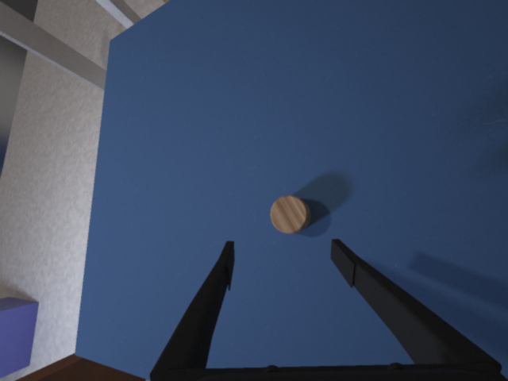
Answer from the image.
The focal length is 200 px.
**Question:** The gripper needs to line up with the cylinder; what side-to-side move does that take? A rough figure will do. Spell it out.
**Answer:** Sixteen millimetres right.

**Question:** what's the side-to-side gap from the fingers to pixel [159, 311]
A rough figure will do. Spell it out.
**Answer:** One hundred fifty-four millimetres left.

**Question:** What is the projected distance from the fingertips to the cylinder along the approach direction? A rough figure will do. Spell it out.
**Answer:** Fifty-eight millimetres.

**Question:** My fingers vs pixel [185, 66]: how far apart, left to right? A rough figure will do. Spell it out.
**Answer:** One hundred thirty-eight millimetres left.

